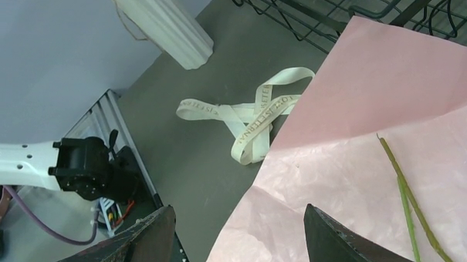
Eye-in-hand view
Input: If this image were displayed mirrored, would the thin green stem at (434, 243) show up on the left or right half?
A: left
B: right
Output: A
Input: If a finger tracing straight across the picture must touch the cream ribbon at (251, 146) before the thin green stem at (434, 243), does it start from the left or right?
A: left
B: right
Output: A
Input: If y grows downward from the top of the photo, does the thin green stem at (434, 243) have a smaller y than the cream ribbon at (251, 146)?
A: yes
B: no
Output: B
